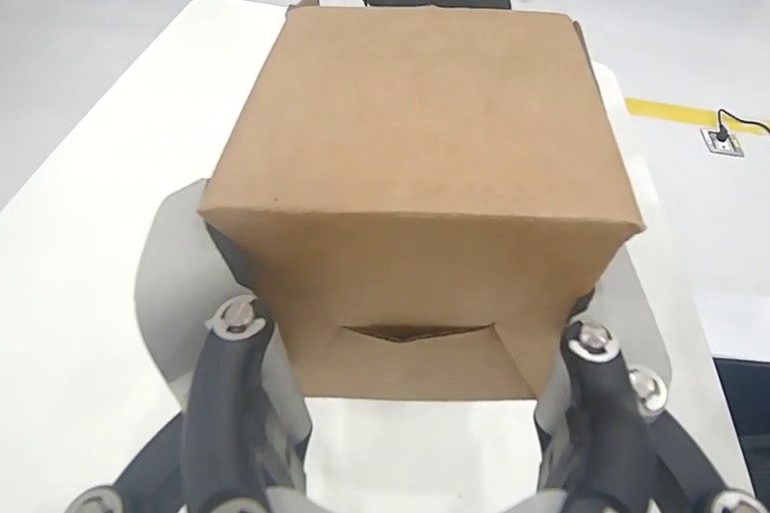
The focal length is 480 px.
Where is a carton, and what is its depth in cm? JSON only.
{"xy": [418, 120], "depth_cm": 9.7}
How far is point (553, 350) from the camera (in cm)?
11.4
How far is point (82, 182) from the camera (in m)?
0.42
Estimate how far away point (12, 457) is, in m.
0.27
